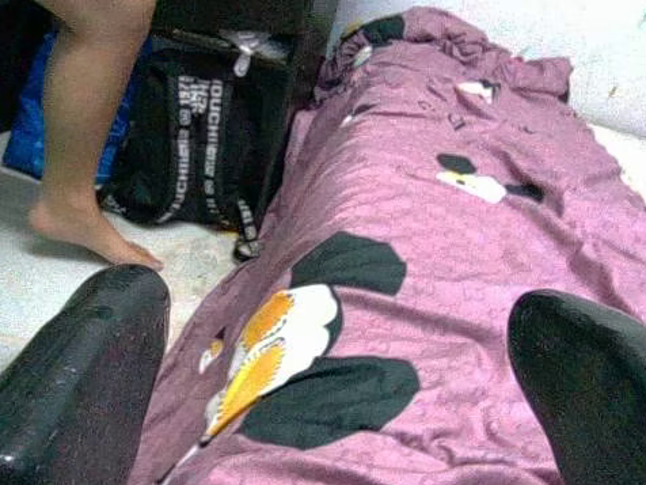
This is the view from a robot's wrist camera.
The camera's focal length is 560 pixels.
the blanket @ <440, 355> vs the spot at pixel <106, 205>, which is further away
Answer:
spot at pixel <106, 205>
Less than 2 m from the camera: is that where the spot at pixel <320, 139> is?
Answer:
yep
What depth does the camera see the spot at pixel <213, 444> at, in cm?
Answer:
28.4
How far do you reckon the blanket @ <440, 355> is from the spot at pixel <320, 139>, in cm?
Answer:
74.4
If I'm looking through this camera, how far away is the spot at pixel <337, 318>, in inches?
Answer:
14.8
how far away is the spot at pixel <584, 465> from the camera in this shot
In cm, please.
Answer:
8.0
